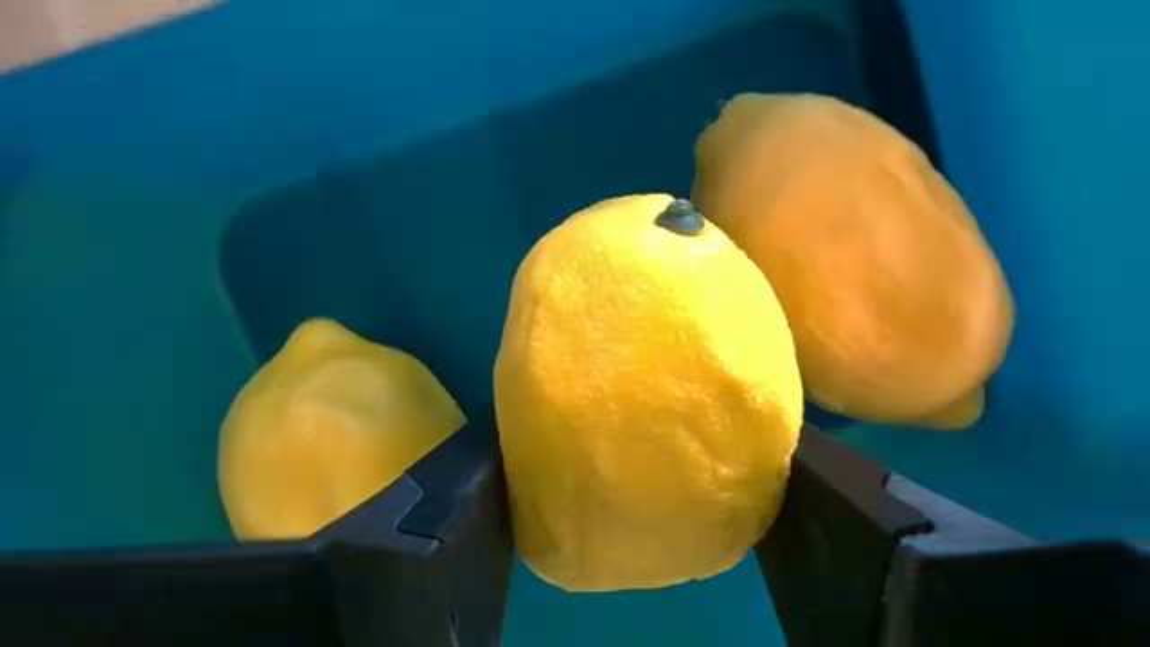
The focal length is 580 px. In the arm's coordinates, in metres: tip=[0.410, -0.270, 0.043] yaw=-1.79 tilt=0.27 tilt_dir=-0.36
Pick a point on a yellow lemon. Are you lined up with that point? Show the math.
Yellow lemon: pixel (649, 387)
Where the gripper would land: (642, 424)
Offset right in the picture ≈ -0.004 m
Offset up in the picture ≈ 0.012 m
Picture right, in the arm's axes = (cos(yaw), sin(yaw)) = (cos(-1.79), sin(-1.79)) = (-0.217, -0.976)
Picture up, in the arm's axes = (-sin(yaw), cos(yaw)) = (0.976, -0.217)
Move = offset right × picture right + offset up × picture up = -0.004 × (-0.217, -0.976) + 0.012 × (0.976, -0.217) = (0.013, 0.001) m
Goal = tip + move = (0.410, -0.270) + (0.013, 0.001) = (0.423, -0.269) m
Distance to move = √(0.013² + 0.001²) = 0.013 m
Lined up (within 0.02 m)? 0.013 < 0.02, so yes
